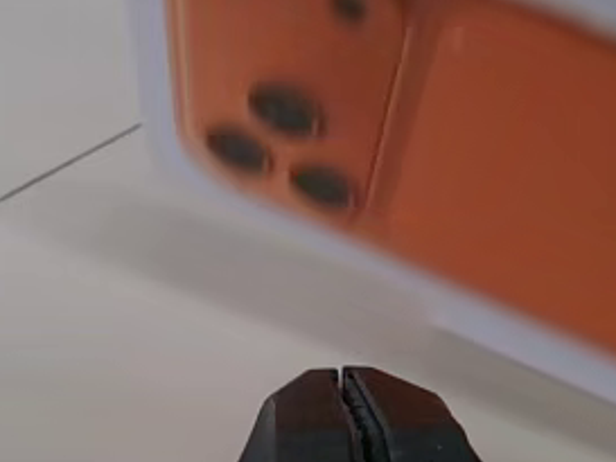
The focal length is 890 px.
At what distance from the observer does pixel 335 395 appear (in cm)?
8.4

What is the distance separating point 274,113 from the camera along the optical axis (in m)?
0.191

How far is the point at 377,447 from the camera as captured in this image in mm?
73

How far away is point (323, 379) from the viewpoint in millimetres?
89

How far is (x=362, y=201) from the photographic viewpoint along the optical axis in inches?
7.72
